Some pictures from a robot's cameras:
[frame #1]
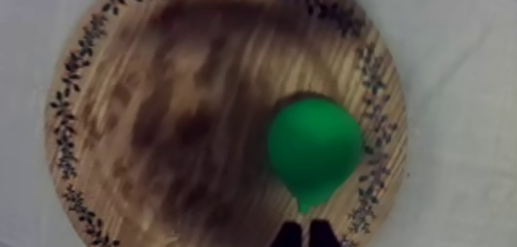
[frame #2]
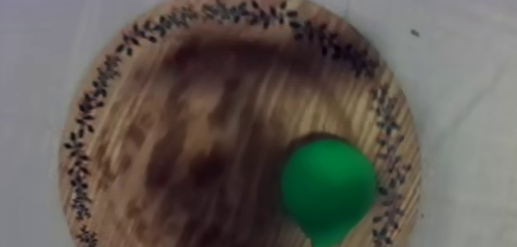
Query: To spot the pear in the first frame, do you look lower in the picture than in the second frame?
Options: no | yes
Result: no
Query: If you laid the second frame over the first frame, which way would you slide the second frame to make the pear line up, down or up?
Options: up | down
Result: up
